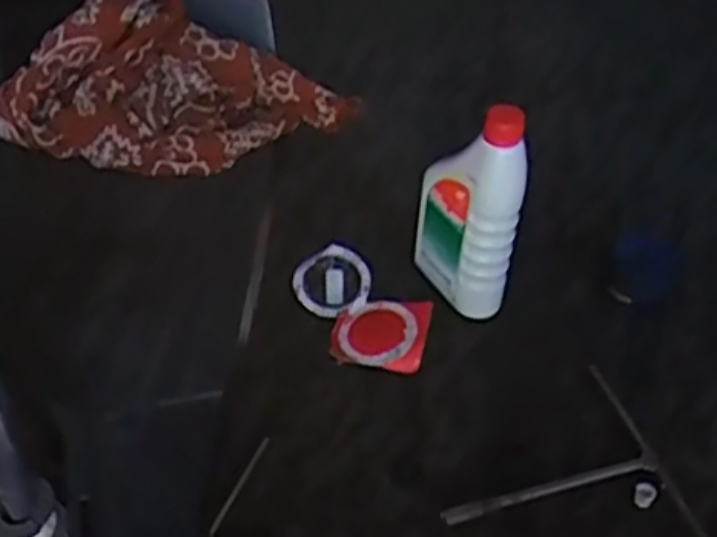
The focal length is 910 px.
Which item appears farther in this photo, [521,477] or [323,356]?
[323,356]

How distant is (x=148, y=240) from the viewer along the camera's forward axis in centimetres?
41.1

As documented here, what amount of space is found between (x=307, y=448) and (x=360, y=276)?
0.598 feet

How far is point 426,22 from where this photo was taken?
1.02 metres

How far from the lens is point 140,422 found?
0.30m

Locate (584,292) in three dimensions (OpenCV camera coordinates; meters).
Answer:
(0.194, 0.020, 0.785)

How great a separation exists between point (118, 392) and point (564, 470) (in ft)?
1.49

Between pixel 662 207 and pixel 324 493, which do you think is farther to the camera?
pixel 662 207

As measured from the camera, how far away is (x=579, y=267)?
2.598ft

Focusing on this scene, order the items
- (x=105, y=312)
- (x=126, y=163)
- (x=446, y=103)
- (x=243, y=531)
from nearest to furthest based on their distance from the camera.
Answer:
(x=105, y=312)
(x=126, y=163)
(x=243, y=531)
(x=446, y=103)

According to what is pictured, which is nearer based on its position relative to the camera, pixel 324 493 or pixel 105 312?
pixel 105 312

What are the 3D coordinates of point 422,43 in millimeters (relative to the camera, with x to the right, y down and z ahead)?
(73, -256, 1033)

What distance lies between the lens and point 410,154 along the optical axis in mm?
902

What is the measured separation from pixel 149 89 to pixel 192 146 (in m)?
0.04

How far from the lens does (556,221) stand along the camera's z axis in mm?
839

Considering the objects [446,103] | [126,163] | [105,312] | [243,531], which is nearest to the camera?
[105,312]

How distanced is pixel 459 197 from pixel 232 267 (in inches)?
14.57

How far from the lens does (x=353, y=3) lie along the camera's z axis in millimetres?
1121

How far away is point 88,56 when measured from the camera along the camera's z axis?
486 mm

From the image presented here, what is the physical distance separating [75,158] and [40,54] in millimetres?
70

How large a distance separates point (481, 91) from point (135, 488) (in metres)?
0.79

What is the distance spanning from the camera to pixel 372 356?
758 mm

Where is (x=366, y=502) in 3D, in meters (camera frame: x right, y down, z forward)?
(0.006, 0.171, 0.664)
